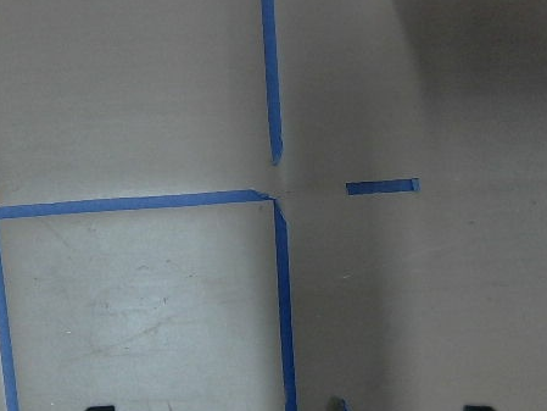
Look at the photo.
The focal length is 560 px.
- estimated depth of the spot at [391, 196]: 47.3 centimeters
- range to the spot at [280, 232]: 47.1 centimeters
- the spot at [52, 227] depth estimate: 46.1 centimeters
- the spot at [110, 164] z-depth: 45.8 centimeters
